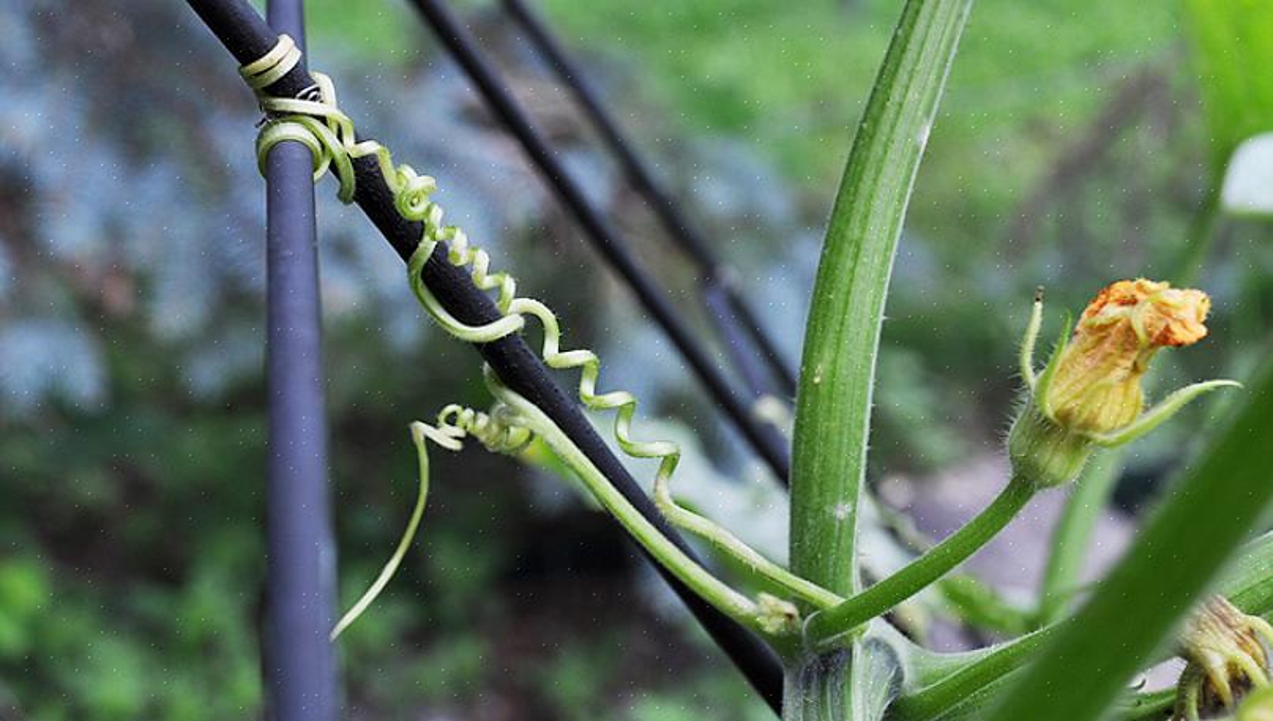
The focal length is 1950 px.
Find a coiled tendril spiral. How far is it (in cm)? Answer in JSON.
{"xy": [515, 310], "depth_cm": 35.6}
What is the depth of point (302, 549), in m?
0.286
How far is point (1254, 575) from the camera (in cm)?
36.1
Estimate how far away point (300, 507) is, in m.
0.291
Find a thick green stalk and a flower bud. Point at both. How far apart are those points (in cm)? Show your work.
Thick green stalk: at (920, 568), depth ≈ 34.7 cm
Flower bud: at (1101, 377), depth ≈ 34.7 cm
Gap across the image ≈ 4.7 cm
Depth gap = 34.7 - 34.7 = 0.0 cm
Straight-line distance = sqrt(gap across the image^2 + depth gap^2) = sqrt(4.7^2 + 0.0^2) = 4.7 cm
